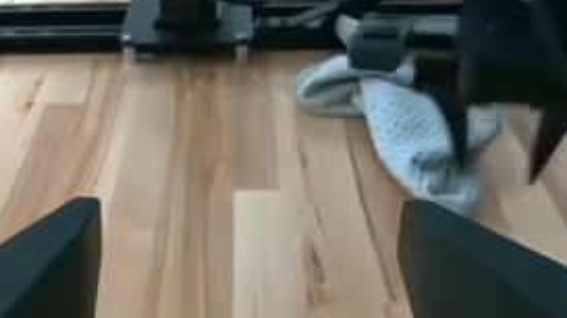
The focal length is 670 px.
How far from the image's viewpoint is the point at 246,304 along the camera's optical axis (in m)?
0.400

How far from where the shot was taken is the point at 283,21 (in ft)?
2.082

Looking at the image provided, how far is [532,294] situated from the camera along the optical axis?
0.254 feet

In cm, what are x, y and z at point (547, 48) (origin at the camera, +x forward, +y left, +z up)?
(36.6, -13.6, 5.8)

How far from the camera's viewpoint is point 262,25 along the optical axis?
0.637 m

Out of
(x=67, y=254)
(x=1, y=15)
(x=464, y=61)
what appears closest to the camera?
(x=67, y=254)

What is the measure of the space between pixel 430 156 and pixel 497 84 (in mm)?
110

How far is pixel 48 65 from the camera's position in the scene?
0.605m

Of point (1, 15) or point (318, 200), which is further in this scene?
point (1, 15)

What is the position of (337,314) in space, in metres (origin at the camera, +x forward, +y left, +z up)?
(0.398, -0.029, -0.089)

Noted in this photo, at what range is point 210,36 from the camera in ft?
2.019

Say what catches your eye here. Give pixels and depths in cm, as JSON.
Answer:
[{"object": "towel", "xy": [403, 127], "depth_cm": 50.8}]

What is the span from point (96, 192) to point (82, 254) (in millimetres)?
398

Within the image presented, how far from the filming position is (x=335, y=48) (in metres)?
0.642

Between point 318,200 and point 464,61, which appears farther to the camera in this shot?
point 318,200

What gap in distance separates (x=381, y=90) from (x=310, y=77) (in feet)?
0.211

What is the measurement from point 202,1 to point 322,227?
27.4cm

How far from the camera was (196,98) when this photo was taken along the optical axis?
571 millimetres
